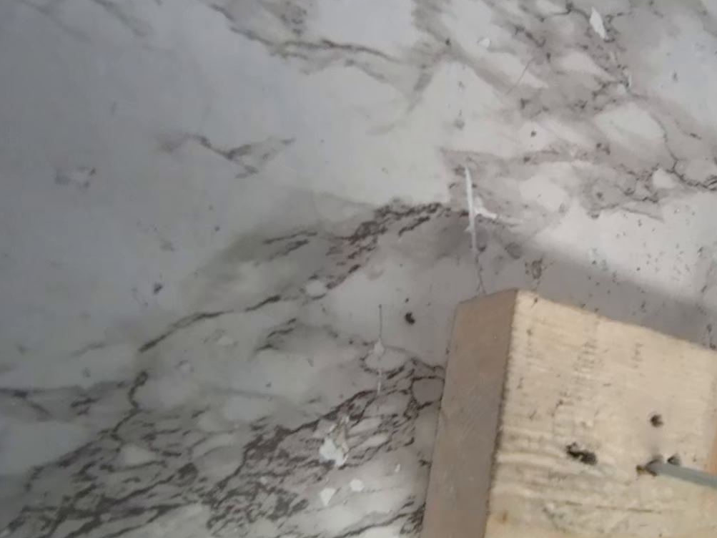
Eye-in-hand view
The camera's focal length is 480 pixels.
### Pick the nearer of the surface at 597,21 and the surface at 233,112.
surface at 233,112

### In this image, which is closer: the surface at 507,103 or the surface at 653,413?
surface at 653,413

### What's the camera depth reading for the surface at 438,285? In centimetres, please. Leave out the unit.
16.7

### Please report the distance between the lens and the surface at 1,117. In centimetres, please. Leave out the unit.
14.4

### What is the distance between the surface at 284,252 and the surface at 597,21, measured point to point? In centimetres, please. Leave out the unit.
17.2

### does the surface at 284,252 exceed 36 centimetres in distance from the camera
no

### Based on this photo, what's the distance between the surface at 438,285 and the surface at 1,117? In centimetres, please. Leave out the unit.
11.8

